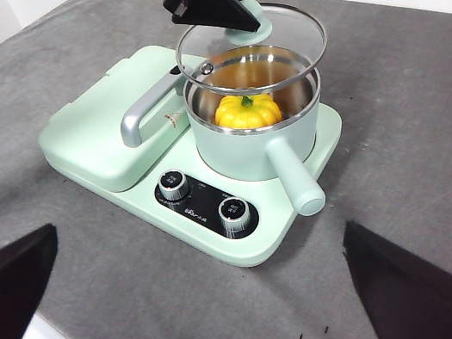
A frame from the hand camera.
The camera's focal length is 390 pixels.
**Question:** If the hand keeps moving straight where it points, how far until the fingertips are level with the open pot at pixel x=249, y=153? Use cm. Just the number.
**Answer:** 29

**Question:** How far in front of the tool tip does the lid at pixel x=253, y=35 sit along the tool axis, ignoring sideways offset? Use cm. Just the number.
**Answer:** 35

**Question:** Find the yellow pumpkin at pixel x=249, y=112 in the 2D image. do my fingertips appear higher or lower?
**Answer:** lower

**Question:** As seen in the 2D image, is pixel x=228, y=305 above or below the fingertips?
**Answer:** below

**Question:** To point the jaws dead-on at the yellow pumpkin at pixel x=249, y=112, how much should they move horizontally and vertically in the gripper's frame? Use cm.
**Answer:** right 6, down 6

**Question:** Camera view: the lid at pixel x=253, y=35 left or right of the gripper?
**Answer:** right

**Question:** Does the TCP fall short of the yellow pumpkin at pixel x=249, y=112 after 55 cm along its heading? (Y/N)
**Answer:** N

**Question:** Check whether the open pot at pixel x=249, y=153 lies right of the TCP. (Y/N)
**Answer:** Y

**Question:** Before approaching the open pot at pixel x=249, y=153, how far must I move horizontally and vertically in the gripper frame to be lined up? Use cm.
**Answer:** right 5, down 9

